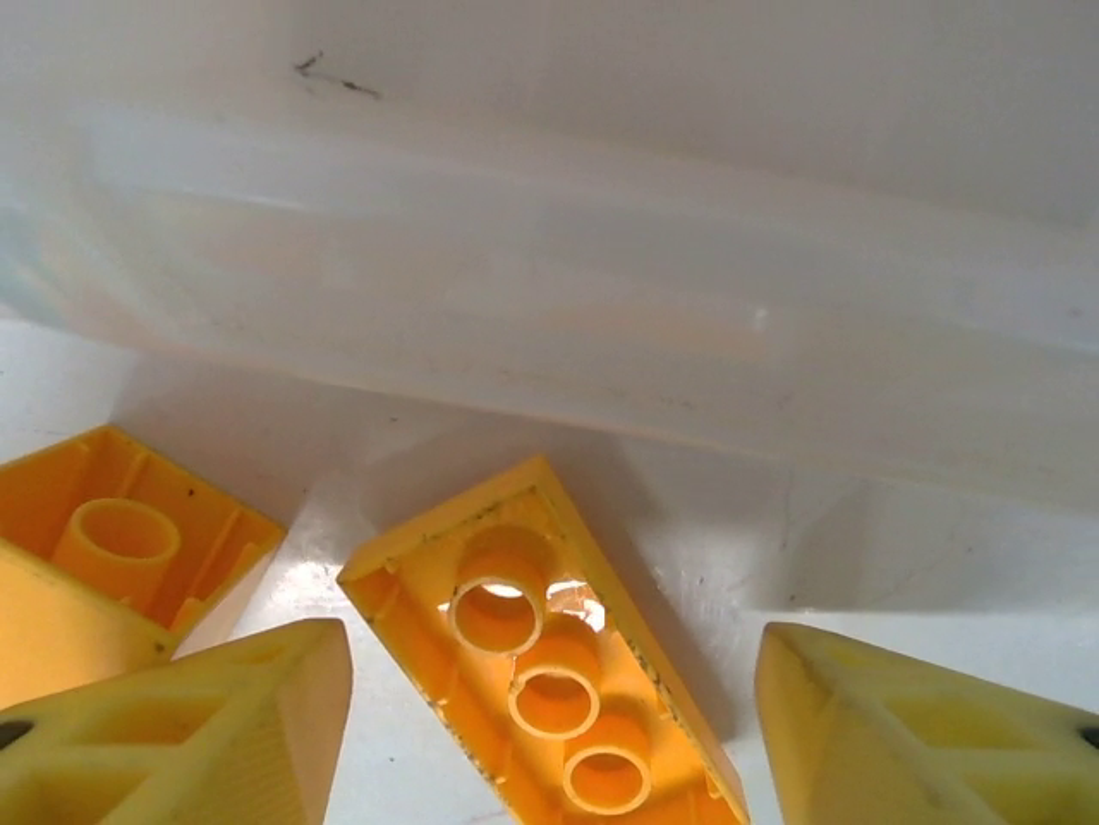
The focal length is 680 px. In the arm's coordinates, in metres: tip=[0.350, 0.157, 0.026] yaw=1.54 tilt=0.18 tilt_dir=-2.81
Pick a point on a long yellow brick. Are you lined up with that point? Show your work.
Long yellow brick: at (567, 688)
Where the gripper would land: (555, 654)
Error right in the picture ≈ 0.001 m
Error up in the picture ≈ -0.008 m
Picture right, in the arm's axes = (cos(yaw), sin(yaw)) = (cos(1.54), sin(1.54)) = (0.031, 1.000)
Picture up, in the arm's axes = (-sin(yaw), cos(yaw)) = (-1.000, 0.031)
Move = error right × picture right + error up × picture up = 0.001 × (0.031, 1.000) + (-0.008) × (-1.000, 0.031) = (0.008, 0.001) m
New position = tip + move = (0.350, 0.157) + (0.008, 0.001) = (0.358, 0.158) m
Distance to move = √(0.008² + 0.001²) = 0.008 m
Lined up (within 0.02 m)? 0.008 < 0.02, so yes
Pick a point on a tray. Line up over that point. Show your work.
Tray: at (601, 327)
Where the gripper would land: (555, 654)
Error right in the picture ≈ 0.005 m
Error up in the picture ≈ 0.044 m
Picture right, in the arm's axes = (cos(yaw), sin(yaw)) = (cos(1.54), sin(1.54)) = (0.031, 1.000)
Picture up, in the arm's axes = (-sin(yaw), cos(yaw)) = (-1.000, 0.031)
Move = error right × picture right + error up × picture up = 0.005 × (0.031, 1.000) + 0.044 × (-1.000, 0.031) = (-0.044, 0.006) m
New position = tip + move = (0.350, 0.157) + (-0.044, 0.006) = (0.306, 0.163) m
Distance to move = √((-0.044)² + 0.006²) = 0.044 m
Lined up before the move (within 0.02 m)? 0.044 ≥ 0.02, so no
